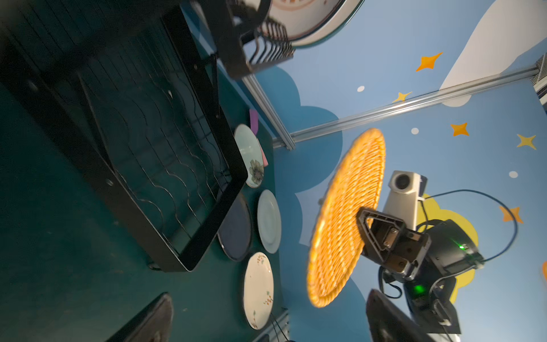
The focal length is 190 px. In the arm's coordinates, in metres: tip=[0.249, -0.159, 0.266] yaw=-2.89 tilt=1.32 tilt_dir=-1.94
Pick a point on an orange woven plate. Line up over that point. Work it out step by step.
Orange woven plate: at (356, 184)
Where the gripper would land: (29, 296)
Gap right in the image ~ 0.129 m
Gap up in the image ~ 0.106 m
Image right, in the arm's axes = (cos(yaw), sin(yaw)) = (cos(-2.89), sin(-2.89)) = (-0.969, -0.249)
Image up, in the arm's axes = (-sin(yaw), cos(yaw)) = (0.249, -0.969)
Move = gap right * image right + gap up * image up = 0.129 * (-0.969, -0.249) + 0.106 * (0.249, -0.969) = (-0.099, -0.135) m
Goal = tip + move = (0.249, -0.159) + (-0.099, -0.135) = (0.150, -0.294) m
Length of the move = sqrt((-0.099)**2 + (-0.135)**2) = 0.167 m
Already lined up (within 0.02 m)? 0.167 >= 0.02, so no
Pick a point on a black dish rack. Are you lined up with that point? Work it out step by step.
Black dish rack: at (103, 71)
Where the gripper would land: (29, 296)
Gap right in the image ~ -0.028 m, ignoring height (the point only appears right of the landing spot because of the viewpoint)
Gap up in the image ~ 0.260 m
Image right, in the arm's axes = (cos(yaw), sin(yaw)) = (cos(-2.89), sin(-2.89)) = (-0.969, -0.249)
Image up, in the arm's axes = (-sin(yaw), cos(yaw)) = (0.249, -0.969)
Move = gap right * image right + gap up * image up = -0.028 * (-0.969, -0.249) + 0.260 * (0.249, -0.969) = (0.092, -0.245) m
Goal = tip + move = (0.249, -0.159) + (0.092, -0.245) = (0.341, -0.404) m
Length of the move = sqrt(0.092**2 + (-0.245)**2) = 0.262 m
Lined up (within 0.02 m)? 0.262 >= 0.02, so no
